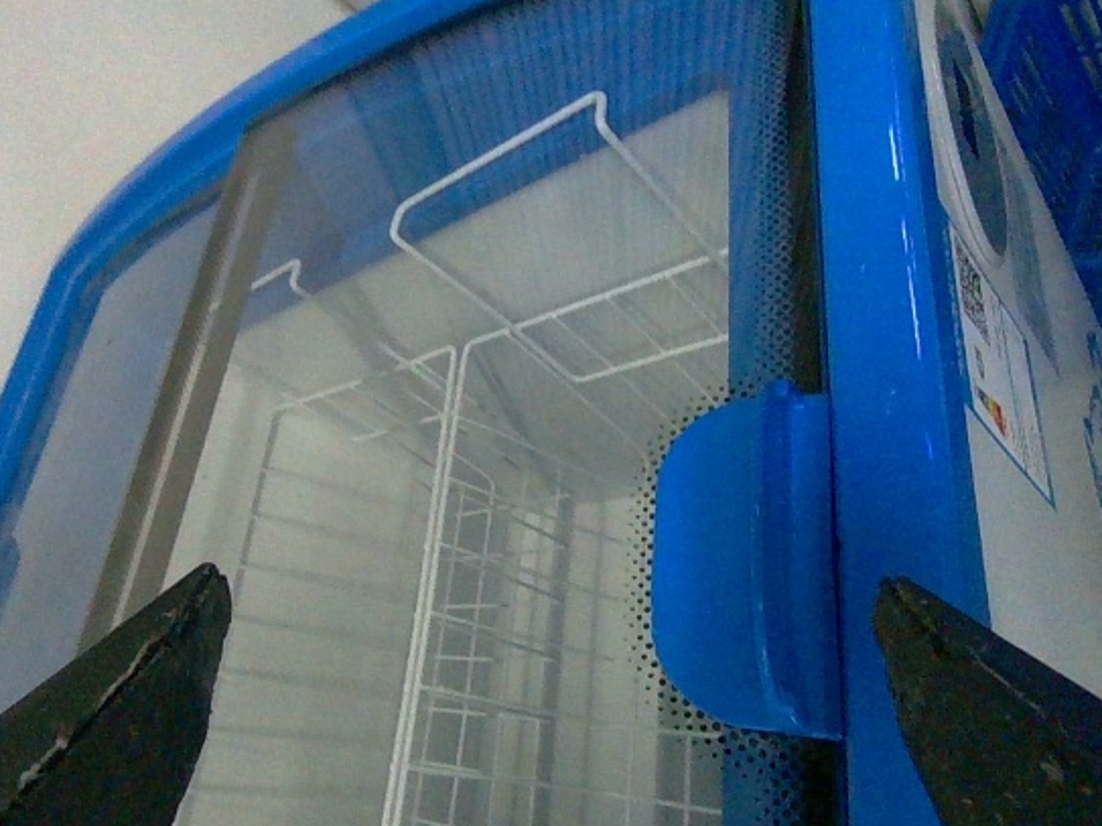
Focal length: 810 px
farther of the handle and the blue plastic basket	the blue plastic basket
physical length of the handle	8 centimetres
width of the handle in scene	4 centimetres
